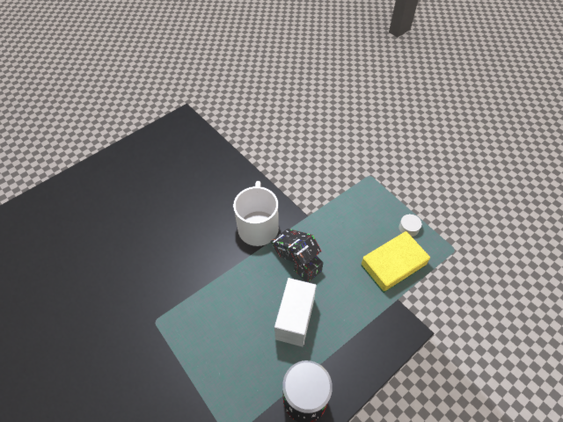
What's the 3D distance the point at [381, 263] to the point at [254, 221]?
about 28 centimeters
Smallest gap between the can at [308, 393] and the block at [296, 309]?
about 5 centimeters
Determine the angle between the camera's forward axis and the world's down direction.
about 34°
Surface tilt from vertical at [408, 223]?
about 89°
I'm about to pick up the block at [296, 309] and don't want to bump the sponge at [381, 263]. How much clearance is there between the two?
about 12 centimeters
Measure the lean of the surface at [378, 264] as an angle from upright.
about 90°
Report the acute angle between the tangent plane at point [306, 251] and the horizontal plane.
about 48°
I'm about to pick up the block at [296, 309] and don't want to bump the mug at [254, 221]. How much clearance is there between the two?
about 12 centimeters
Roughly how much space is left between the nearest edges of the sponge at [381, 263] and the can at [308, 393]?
about 21 centimeters
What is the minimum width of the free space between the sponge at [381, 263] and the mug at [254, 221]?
about 18 centimeters
